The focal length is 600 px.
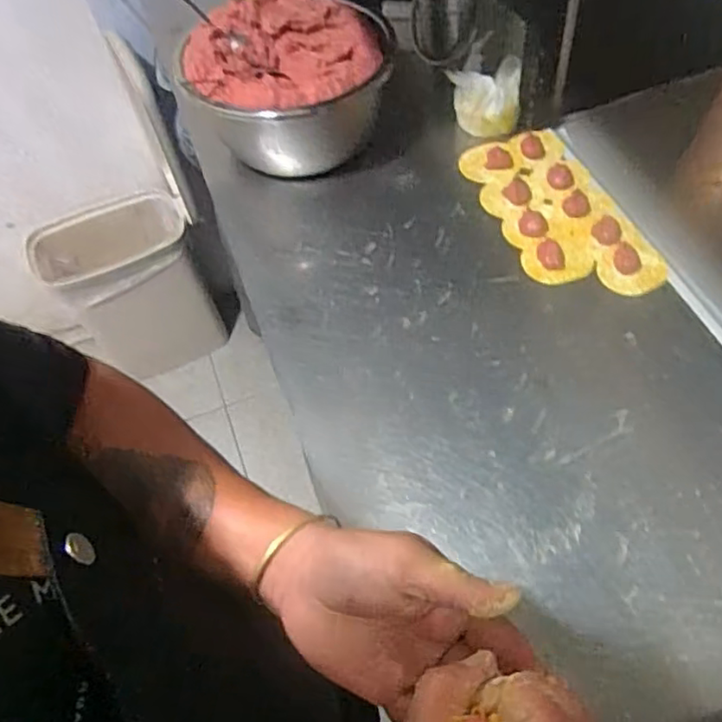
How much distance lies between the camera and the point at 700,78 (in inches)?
37.59

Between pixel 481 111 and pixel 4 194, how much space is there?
43.49 inches

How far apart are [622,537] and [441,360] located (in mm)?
272

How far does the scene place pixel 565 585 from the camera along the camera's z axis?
0.52 metres

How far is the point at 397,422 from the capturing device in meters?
0.64

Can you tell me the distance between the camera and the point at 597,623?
19.48 inches

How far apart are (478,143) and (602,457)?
508 millimetres

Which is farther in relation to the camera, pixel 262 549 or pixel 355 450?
pixel 355 450

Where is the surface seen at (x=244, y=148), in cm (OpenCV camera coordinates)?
(-14.9, -27.4, 86.6)

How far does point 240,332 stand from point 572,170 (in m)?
1.10

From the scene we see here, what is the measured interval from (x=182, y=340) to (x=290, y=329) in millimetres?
1110

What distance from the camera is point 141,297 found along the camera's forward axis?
1.71m

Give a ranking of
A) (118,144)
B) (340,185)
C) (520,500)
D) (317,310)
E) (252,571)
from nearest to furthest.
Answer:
1. (252,571)
2. (520,500)
3. (317,310)
4. (340,185)
5. (118,144)

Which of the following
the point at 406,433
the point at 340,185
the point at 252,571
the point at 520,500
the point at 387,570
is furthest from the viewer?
the point at 340,185

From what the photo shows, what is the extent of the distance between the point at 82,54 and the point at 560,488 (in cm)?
124.5

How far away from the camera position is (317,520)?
352 mm

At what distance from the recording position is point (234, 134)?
0.84 m

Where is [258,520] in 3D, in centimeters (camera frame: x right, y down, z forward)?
(-6.0, 9.6, 35.3)

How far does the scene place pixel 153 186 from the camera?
4.908 ft

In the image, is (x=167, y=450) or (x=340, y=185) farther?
(x=340, y=185)

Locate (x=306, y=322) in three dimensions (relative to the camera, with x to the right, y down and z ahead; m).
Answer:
(-0.061, -0.041, 0.739)

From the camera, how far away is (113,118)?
4.584 feet
